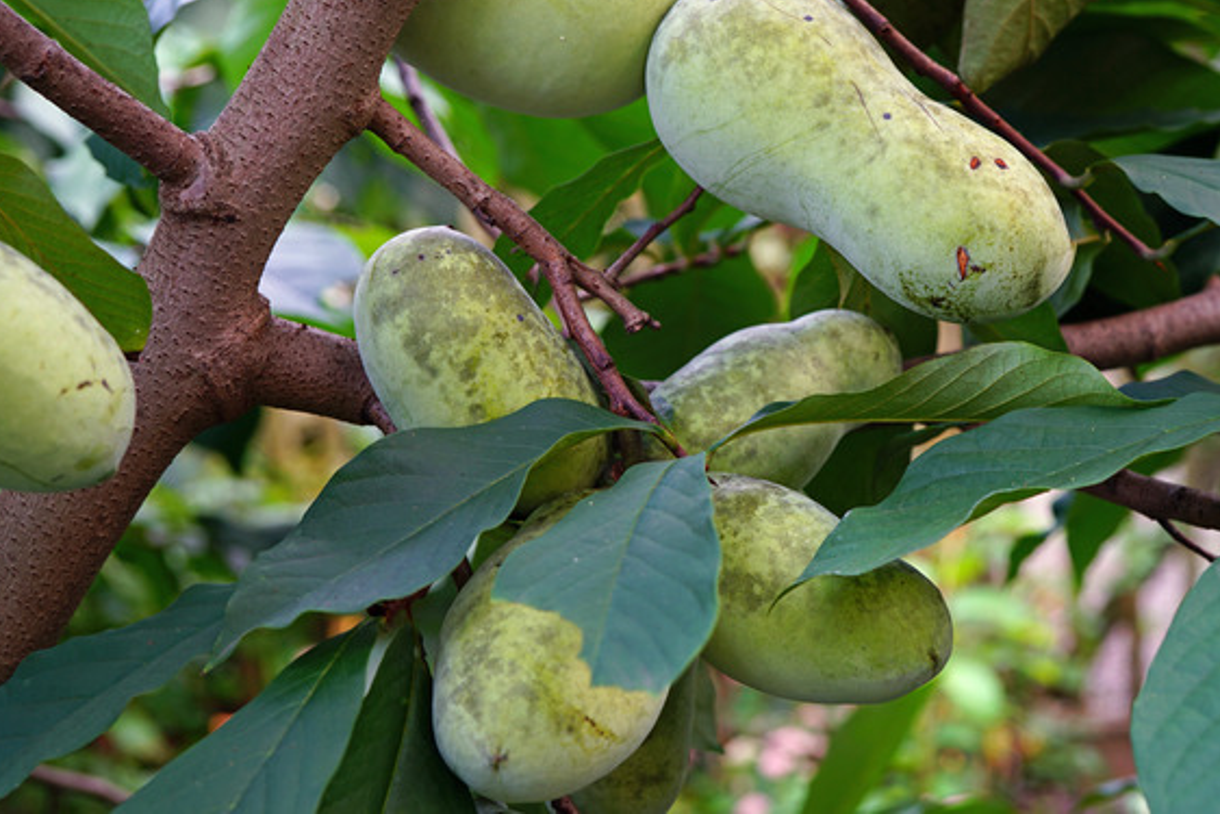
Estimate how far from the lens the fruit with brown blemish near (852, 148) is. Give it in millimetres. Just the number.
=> 405
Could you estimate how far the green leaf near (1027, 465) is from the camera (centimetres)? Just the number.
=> 39.0
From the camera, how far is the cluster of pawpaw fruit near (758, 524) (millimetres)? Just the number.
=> 393
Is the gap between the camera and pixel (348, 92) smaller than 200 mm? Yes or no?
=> No.
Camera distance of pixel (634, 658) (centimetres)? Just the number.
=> 33.7
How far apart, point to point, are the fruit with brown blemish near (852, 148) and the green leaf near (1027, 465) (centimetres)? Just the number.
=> 8.1
